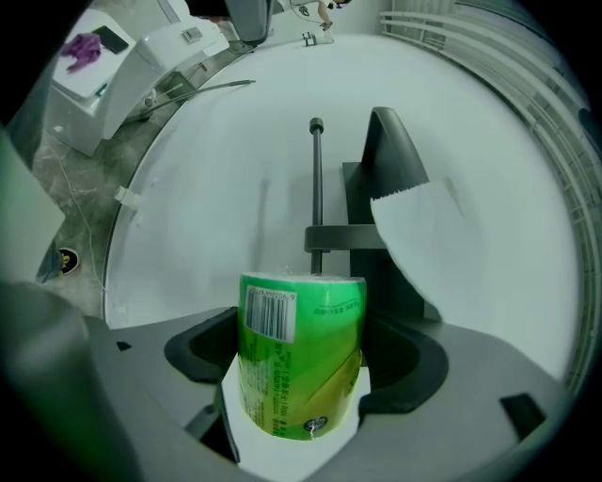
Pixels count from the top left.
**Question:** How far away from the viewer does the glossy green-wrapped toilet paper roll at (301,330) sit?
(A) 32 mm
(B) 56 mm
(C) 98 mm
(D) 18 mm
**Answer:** (B)

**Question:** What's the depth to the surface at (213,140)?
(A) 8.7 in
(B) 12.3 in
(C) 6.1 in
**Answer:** (B)

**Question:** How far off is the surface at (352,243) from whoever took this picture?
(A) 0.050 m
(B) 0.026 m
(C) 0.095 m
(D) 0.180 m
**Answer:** (C)

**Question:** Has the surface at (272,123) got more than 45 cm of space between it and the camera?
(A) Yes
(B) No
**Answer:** (B)

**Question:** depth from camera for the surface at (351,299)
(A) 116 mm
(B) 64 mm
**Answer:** (B)

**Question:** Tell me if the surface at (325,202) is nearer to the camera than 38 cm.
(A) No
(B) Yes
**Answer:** (B)

